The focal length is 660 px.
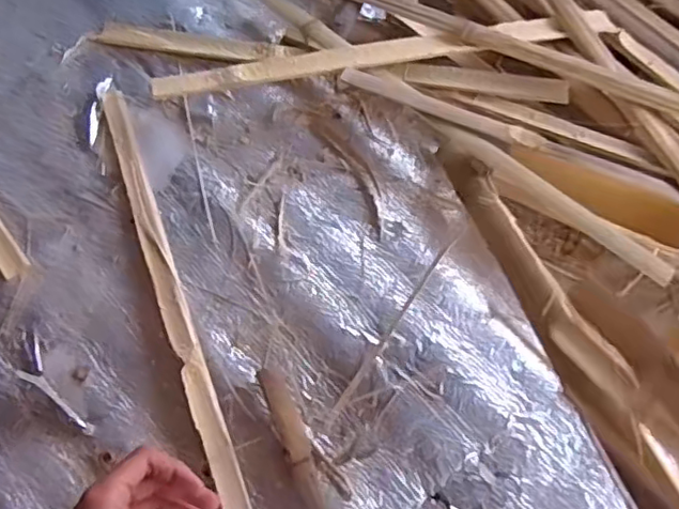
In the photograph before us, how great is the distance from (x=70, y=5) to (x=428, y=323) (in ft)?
1.750

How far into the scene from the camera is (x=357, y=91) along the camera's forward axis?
29.12 inches

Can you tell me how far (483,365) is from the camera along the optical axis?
615mm

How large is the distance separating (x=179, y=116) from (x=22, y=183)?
6.91 inches

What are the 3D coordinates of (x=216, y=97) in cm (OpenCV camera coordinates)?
(-13.5, -17.0, 69.7)

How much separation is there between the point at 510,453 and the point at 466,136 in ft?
1.018

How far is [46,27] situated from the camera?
0.700m

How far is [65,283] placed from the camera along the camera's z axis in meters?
0.595

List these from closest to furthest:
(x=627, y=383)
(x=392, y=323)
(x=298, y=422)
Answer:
(x=627, y=383) → (x=298, y=422) → (x=392, y=323)

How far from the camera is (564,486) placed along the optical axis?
1.899ft

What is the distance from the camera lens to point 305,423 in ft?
1.887

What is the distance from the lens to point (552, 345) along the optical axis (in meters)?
0.494

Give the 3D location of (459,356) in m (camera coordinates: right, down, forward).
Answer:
(0.105, 0.092, 0.616)

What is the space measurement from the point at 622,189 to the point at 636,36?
22.1cm

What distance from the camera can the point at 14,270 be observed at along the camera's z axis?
1.934 feet

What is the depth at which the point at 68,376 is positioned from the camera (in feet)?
1.843

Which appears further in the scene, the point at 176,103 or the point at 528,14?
the point at 528,14

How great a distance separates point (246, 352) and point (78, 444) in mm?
165

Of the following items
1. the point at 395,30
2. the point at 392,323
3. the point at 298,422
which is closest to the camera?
the point at 298,422

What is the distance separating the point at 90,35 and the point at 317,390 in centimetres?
46.2

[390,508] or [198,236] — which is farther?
[198,236]

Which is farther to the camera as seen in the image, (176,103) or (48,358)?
(176,103)

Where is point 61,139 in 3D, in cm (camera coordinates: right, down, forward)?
(-29.1, -12.0, 65.1)
